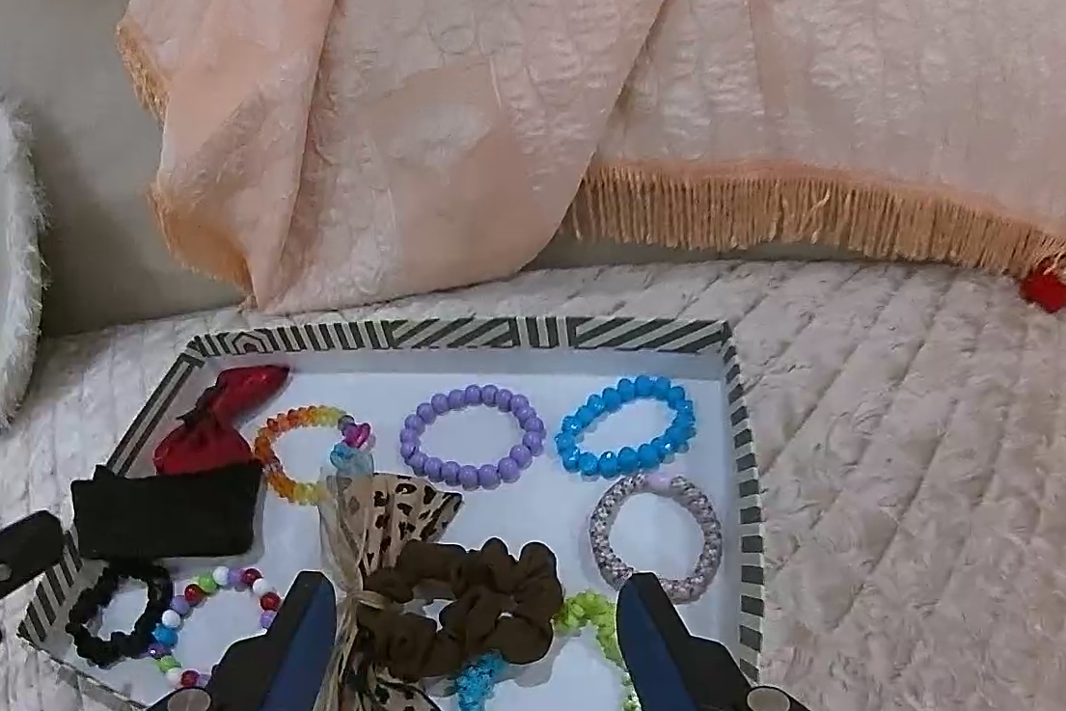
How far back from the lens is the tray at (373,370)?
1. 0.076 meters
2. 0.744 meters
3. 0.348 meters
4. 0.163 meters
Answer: 3
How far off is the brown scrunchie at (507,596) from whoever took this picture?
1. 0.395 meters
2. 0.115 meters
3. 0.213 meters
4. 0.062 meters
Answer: 3
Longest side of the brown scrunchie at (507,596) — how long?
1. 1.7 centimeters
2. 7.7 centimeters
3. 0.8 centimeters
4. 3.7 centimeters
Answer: 2
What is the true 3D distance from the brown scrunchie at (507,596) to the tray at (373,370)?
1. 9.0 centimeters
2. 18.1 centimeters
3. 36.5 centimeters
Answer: 2
